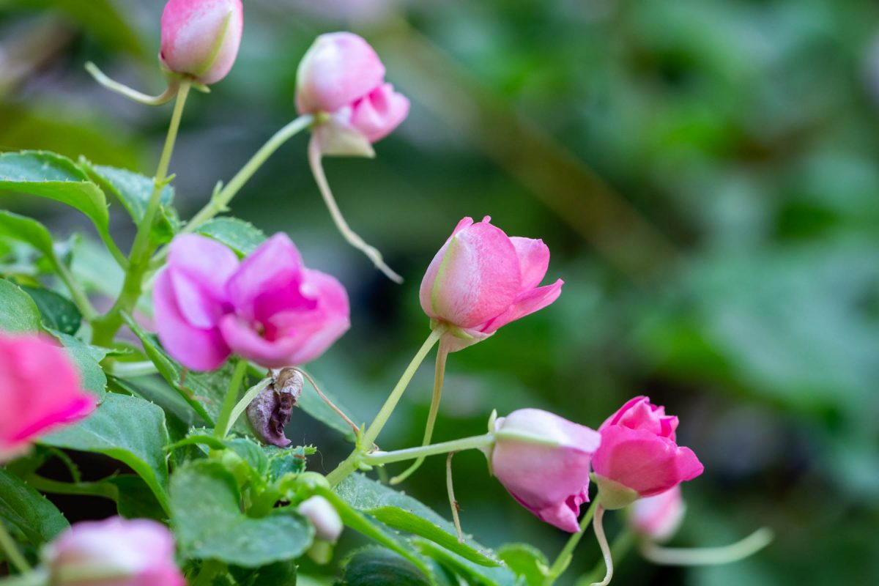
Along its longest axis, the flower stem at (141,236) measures 5.2 centimeters.
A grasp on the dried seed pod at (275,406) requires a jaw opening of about 0.7 centimeters.
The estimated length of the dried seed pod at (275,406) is 1.3 centimeters.
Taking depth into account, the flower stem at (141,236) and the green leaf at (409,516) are 8.2 centimeters apart.
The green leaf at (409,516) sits 24.4 centimeters from the camera.
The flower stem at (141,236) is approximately 0.2 centimeters in width.
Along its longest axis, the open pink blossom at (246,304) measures 2.8 centimeters.
